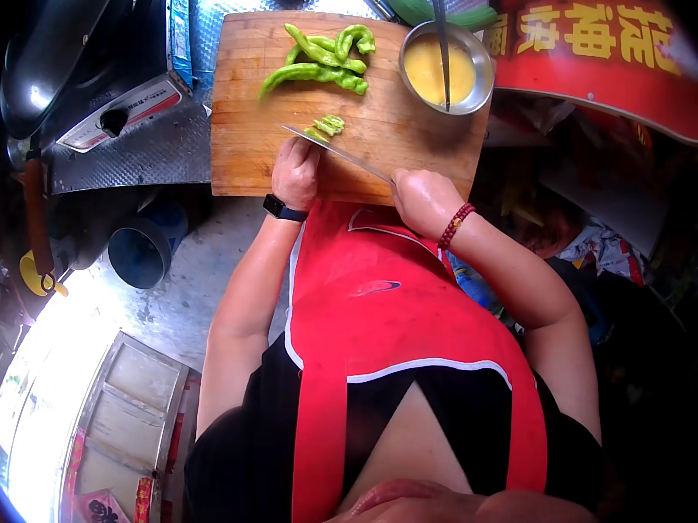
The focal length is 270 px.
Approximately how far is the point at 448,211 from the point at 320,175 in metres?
0.234

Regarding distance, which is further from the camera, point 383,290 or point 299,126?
point 299,126

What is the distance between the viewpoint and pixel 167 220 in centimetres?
99.5

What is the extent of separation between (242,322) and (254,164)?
25.3 cm

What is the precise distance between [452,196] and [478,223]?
1.82 inches

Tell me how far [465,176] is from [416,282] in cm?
29.4

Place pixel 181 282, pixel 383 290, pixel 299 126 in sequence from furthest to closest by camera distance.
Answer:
pixel 181 282, pixel 299 126, pixel 383 290

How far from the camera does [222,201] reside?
1.151m

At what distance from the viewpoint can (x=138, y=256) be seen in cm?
92.4

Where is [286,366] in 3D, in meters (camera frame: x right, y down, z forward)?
(-0.054, 0.089, 0.212)

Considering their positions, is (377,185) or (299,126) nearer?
(299,126)

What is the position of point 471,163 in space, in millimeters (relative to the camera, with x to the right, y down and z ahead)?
(229, -183, 439)

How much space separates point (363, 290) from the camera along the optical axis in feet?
0.942

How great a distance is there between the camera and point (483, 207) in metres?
1.509

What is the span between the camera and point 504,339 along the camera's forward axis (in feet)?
0.684

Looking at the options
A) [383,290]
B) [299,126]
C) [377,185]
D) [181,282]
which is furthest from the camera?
[181,282]

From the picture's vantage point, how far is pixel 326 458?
14.3 centimetres

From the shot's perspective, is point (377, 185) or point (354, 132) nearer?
point (354, 132)

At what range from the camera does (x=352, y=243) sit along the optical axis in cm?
46.2

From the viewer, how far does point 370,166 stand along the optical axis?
0.428 m

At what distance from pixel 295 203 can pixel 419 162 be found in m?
0.228

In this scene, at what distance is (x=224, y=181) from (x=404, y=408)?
0.427 metres

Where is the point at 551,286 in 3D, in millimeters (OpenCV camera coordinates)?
(248, 29, 257)
